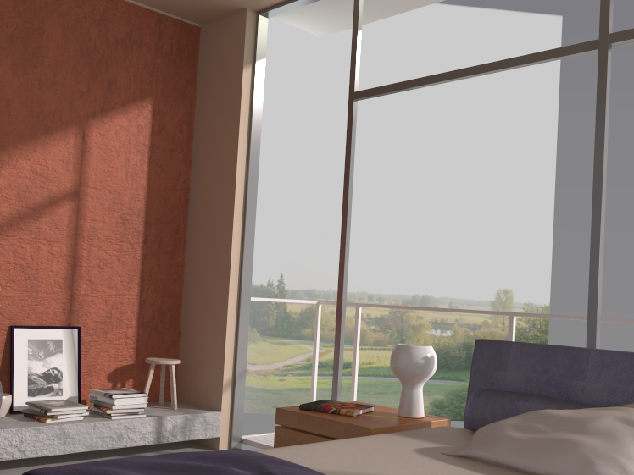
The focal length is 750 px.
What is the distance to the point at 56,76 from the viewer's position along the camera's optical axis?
5.13m

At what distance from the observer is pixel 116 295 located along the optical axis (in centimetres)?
538

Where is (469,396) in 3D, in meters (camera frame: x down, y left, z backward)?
(0.72, -0.69, -3.34)

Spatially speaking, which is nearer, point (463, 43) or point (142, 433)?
point (142, 433)

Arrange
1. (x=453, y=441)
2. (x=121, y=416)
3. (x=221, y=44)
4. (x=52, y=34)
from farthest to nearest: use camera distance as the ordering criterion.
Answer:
(x=221, y=44) > (x=52, y=34) > (x=121, y=416) > (x=453, y=441)

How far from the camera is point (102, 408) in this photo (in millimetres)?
4837

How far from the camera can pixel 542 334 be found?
22589 mm

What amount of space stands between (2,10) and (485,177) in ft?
63.4

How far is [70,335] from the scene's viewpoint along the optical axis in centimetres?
512

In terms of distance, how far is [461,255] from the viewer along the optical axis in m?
22.6

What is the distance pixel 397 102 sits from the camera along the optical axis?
75.1ft

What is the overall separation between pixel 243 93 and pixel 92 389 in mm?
2330

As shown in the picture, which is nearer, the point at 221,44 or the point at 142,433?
the point at 142,433

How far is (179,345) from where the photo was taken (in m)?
5.72

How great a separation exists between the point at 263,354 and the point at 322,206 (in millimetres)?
4725

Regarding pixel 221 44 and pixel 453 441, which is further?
pixel 221 44

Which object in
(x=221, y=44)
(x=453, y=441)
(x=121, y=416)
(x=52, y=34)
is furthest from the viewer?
(x=221, y=44)

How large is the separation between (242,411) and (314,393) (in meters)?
0.71

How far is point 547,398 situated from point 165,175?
3.59m

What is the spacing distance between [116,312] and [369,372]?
686 inches

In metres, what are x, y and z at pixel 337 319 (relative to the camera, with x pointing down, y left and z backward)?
(0.52, -0.13, -4.70)

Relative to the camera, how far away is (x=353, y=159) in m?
4.78

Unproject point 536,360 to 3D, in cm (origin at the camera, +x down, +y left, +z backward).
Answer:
(52, -93, -315)
